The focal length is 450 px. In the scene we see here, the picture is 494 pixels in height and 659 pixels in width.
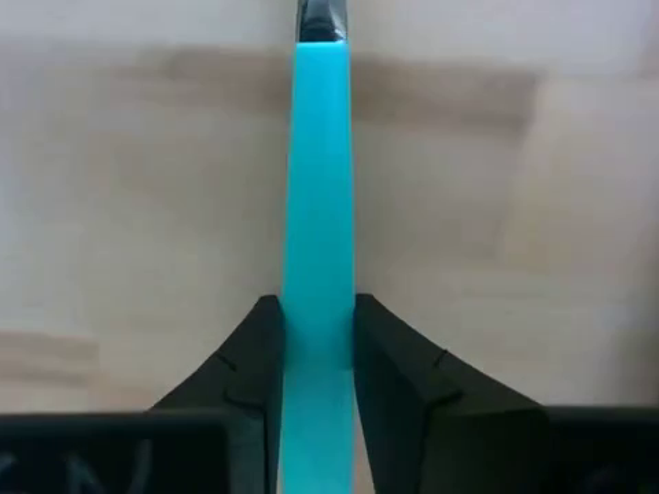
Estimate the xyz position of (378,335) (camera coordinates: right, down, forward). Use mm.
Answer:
(9, 17, 87)

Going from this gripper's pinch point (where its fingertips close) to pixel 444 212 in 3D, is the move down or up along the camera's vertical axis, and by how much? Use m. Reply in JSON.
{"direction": "up", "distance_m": 0.026}

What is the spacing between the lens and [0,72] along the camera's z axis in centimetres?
8.8

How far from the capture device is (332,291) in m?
0.10

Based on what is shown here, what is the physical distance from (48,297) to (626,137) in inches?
5.39

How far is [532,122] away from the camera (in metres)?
0.09

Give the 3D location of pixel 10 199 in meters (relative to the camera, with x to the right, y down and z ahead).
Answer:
(-0.076, -0.011, 0.098)

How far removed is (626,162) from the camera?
0.318ft

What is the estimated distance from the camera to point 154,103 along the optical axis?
0.09m

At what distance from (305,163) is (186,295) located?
0.04 m

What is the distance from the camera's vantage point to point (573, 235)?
10.2 cm

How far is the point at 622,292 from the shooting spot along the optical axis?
4.25 inches

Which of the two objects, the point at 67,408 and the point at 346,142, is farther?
the point at 67,408

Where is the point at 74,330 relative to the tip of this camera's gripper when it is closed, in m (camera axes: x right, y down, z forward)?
(-0.066, 0.004, 0.001)

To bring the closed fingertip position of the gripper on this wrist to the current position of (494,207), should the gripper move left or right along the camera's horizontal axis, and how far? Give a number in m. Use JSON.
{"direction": "right", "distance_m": 0.036}

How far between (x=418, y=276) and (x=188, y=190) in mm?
56

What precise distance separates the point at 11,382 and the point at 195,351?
0.06 m

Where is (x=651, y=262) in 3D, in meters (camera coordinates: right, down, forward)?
(0.070, 0.003, 0.105)

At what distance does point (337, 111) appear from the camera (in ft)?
0.30

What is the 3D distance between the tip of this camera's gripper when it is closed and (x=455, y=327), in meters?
0.03

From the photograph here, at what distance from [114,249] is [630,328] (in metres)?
0.12

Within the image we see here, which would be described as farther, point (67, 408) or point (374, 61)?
point (67, 408)

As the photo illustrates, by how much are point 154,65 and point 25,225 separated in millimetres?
51

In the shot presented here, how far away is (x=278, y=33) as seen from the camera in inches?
3.42
